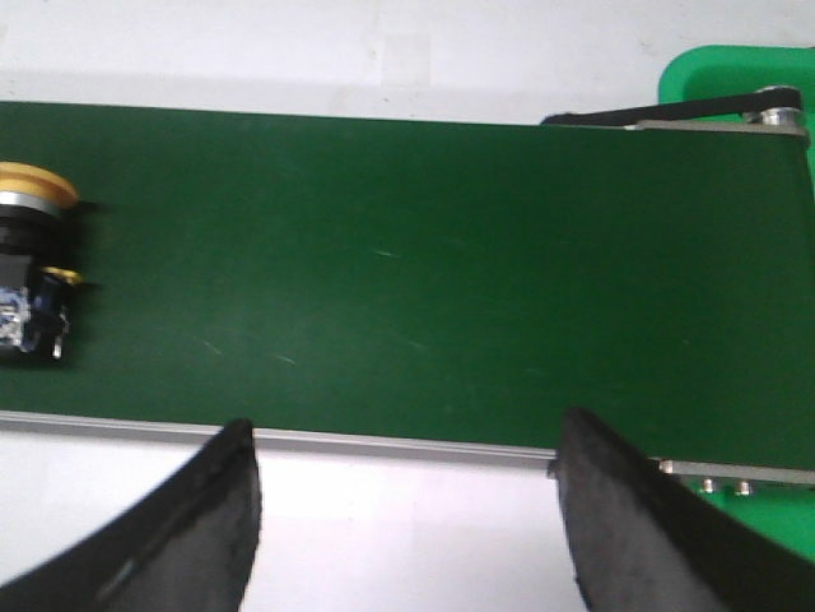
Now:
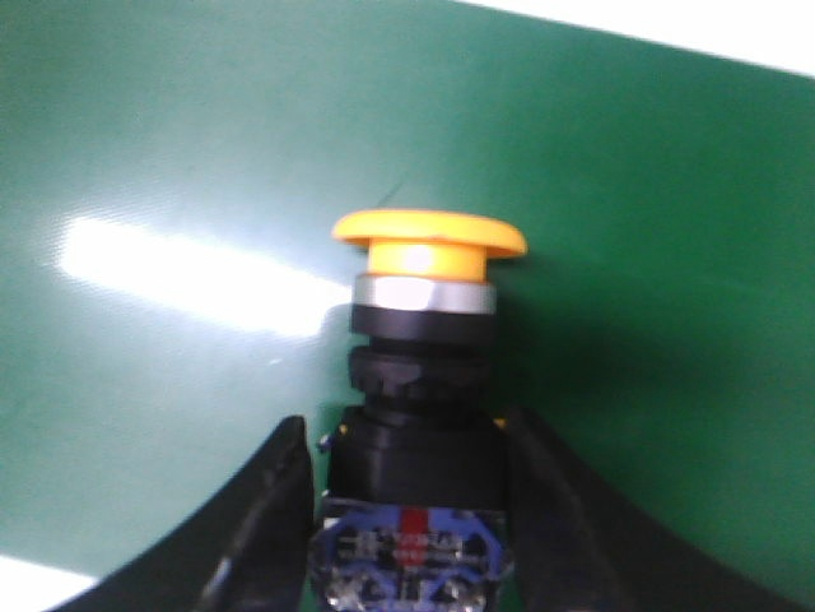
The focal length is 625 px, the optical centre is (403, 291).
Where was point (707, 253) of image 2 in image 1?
[407, 208]
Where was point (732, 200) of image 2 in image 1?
[416, 183]
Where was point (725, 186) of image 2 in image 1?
[411, 177]
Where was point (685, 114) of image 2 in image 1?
[387, 149]
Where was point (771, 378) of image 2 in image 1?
[447, 261]
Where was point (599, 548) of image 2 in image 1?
on the gripper
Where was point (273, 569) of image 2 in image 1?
on the gripper
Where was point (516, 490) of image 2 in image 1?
on the gripper
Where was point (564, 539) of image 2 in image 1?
on the gripper
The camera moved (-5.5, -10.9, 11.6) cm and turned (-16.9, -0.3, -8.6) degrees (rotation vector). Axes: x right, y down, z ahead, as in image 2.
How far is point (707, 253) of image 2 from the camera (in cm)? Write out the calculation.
Same point in image 1: (407, 208)
Lens distortion: small
Without the rotation = (407, 208) rotated by (16.9, 0.3, 8.6) degrees = (439, 9)
Parallax in x = 439 - 707 = -268 px
Pixels from centre = 439 - 403 = 36 px
Depth = (focal length * move right - pixels from centre * move ahead) / parallax = (625 * (-5.5) - 36 * 11.6) / (-268) = (-3437.5 - 417.6) / (-268) = -3855.1 / (-268) = 14.4 cm
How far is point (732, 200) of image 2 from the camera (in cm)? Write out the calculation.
Same point in image 1: (416, 183)
Lens distortion: small
Without the rotation = (416, 183) rotated by (16.9, 0.3, 8.6) degrees = (453, -19)
Parallax in x = 453 - 732 = -279 px
Pixels from centre = 453 - 403 = 50 px
Depth = (focal length * move right - pixels from centre * move ahead) / parallax = (625 * (-5.5) - 50 * 11.6) / (-279) = (-3437.5 - 580) / (-279) = -4017.5 / (-279) = 14.4 cm
